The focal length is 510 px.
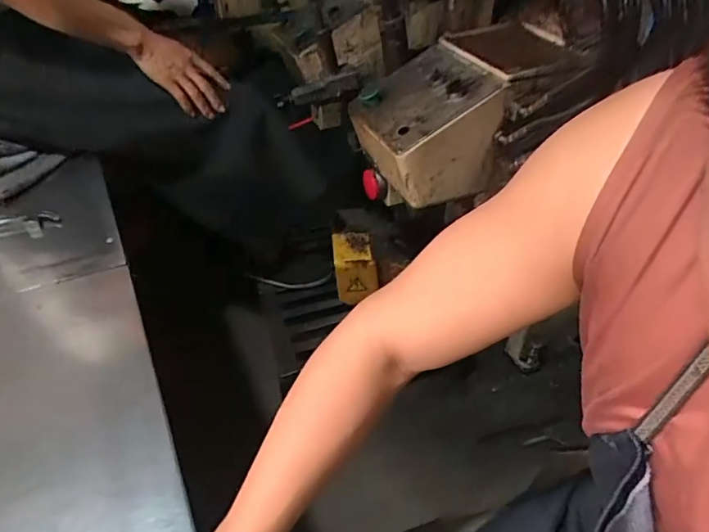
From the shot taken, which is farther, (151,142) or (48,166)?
(151,142)

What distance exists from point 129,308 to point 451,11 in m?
1.110

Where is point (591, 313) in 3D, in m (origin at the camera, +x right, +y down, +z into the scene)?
(0.134, 0.027, 0.289)

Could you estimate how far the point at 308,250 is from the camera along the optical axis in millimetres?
1510

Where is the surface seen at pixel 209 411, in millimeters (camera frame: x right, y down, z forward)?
(-338, 340, 1198)

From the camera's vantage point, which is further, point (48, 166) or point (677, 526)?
point (48, 166)

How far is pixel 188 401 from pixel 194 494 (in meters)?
0.205

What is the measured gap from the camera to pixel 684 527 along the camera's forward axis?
267 mm

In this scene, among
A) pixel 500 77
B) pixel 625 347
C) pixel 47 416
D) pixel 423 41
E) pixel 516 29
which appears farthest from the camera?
pixel 423 41

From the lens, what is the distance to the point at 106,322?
2.167 ft

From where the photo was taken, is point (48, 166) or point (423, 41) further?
point (423, 41)

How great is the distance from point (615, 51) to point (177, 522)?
71.9cm

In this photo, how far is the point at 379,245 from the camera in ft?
4.338

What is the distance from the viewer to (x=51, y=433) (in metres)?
0.540

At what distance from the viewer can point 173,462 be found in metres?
0.511

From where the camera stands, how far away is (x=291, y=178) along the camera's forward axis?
132.7 cm

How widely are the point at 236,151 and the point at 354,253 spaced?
1.204 ft

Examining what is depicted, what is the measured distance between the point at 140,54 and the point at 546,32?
753 mm

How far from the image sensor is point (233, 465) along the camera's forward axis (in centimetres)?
121.7

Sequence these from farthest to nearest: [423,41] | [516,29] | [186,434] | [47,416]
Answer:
[423,41] > [186,434] > [516,29] > [47,416]

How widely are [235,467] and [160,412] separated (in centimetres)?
75.2

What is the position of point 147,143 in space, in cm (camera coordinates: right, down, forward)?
(-44.4, -26.3, 110.2)

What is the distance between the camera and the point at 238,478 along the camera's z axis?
1209 millimetres
